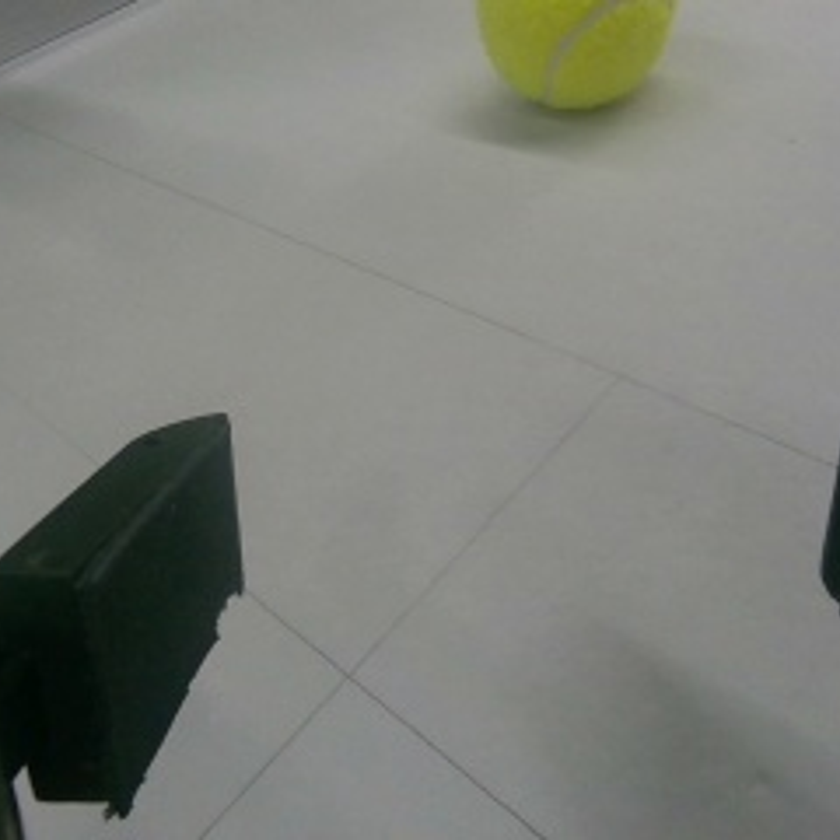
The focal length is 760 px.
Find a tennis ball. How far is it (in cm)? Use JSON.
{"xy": [572, 47], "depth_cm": 23.8}
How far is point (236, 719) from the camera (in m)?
0.139
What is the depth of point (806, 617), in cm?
13.6
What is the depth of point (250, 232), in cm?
25.3
